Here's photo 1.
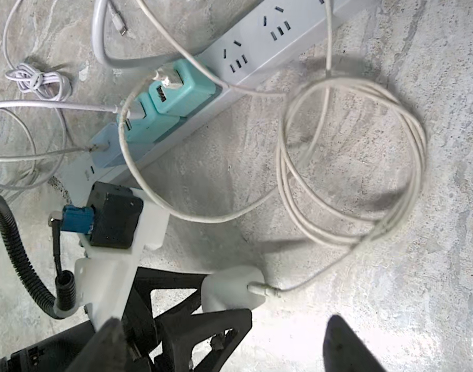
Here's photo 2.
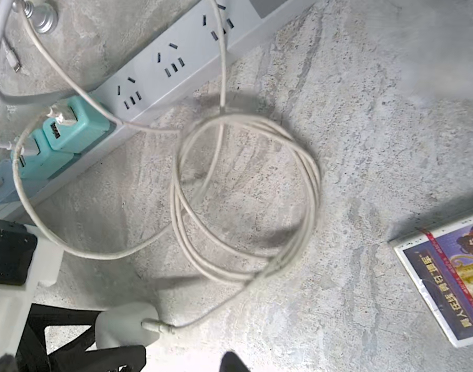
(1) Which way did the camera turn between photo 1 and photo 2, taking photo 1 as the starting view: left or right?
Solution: Right.
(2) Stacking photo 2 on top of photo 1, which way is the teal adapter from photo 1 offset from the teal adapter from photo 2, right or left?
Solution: Right.
